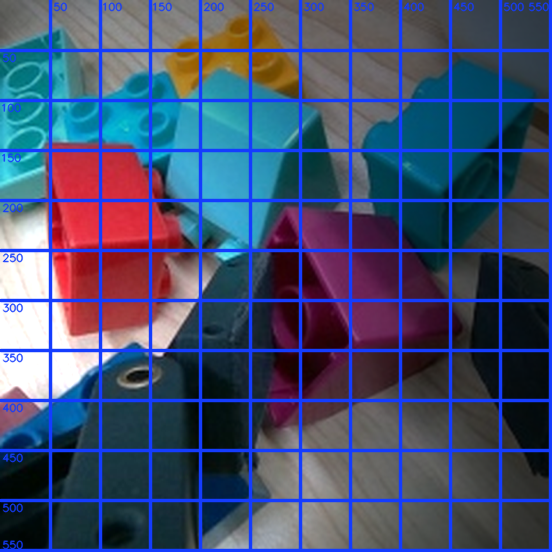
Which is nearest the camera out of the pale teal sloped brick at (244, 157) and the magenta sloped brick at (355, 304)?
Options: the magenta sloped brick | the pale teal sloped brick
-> the magenta sloped brick
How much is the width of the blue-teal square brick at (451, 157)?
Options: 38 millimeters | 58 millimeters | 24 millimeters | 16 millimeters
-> 38 millimeters
